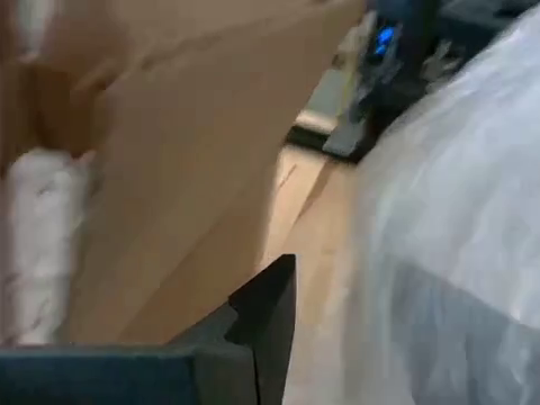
Find the distance between the point at (234,376) and the camera. (in cm) Tell me briefly. Its depth is about 4.6 centimeters.
The point at (325,221) vs the point at (267,369): is the first one nearer the camera? Yes or no? no
The point at (326,177) — depth in cm? Tell me briefly. 61.4 centimeters, roughly.
Compute the depth of the point at (349,174) in camera coordinates. (in cm) Tell me briefly. It's about 63.0 centimeters away.
Let me know the depth of the point at (267,384). (in cm) Tell me briefly. About 6.6 centimeters from the camera.
How far are the point at (325,221) and the point at (234,376) from each other in cm? Tell me briefly. Just about 47.6 centimeters.
